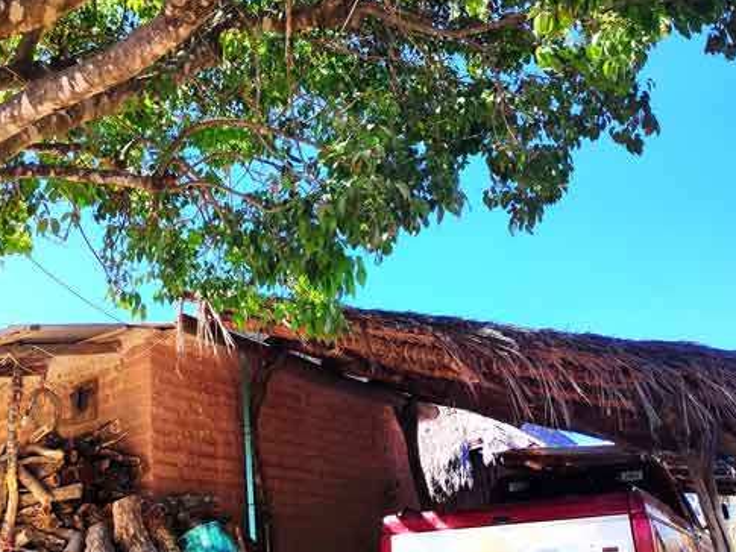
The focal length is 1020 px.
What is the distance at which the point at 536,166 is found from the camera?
779cm

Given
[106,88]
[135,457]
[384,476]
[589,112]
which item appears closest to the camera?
[106,88]

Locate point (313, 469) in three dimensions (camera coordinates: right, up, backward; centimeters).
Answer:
(-63, -223, -1174)

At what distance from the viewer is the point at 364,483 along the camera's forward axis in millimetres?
12589

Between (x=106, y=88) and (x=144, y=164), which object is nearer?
(x=106, y=88)

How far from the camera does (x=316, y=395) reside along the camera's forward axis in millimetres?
12079

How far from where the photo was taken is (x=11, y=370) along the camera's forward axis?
10.7 metres

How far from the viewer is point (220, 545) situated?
909 cm

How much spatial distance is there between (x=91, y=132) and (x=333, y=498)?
6.02 m

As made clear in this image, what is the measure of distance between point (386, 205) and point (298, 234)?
1.79 ft

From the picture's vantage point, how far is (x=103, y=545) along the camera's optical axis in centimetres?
890

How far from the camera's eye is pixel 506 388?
9461mm

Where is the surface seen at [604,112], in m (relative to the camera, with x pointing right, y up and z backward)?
(1.87, 1.29, -8.15)

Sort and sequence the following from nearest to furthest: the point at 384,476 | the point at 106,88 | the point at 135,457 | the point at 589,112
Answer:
the point at 106,88
the point at 589,112
the point at 135,457
the point at 384,476

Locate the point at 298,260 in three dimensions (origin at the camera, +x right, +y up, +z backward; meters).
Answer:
(-0.42, 0.10, -6.08)

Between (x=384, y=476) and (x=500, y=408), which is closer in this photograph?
(x=500, y=408)

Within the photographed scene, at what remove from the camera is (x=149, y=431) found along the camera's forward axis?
31.7ft

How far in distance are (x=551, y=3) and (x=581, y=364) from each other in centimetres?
434

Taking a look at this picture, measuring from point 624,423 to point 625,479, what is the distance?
24.3 inches

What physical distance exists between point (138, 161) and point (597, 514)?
15.7 ft

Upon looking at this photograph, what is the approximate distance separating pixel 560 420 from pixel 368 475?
11.5 feet

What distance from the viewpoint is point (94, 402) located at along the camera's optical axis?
34.2 ft
